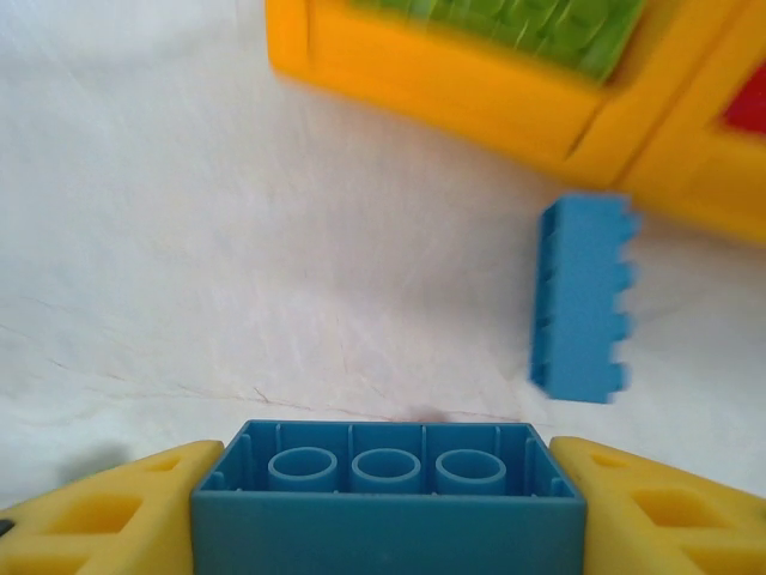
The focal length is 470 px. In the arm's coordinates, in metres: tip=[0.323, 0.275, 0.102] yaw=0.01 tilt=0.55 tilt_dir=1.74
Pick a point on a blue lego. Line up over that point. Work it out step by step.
Blue lego: at (583, 272)
Where the gripper would land: (384, 466)
Offset right in the image ~ 0.057 m
Offset up in the image ~ 0.044 m
Image right, in the arm's axes = (cos(yaw), sin(yaw)) = (cos(0.01), sin(0.01)) = (1.000, 0.010)
Image up, in the arm's axes = (-sin(yaw), cos(yaw)) = (-0.010, 1.000)
Move = offset right * image right + offset up * image up = 0.057 * (1.000, 0.010) + 0.044 * (-0.010, 1.000) = (0.057, 0.045) m
Target = tip + move = (0.323, 0.275) + (0.057, 0.045) = (0.380, 0.320) m
Length of the move = sqrt(0.057**2 + 0.045**2) = 0.073 m
Lined up to begin with (within 0.02 m)? 0.073 >= 0.02, so no
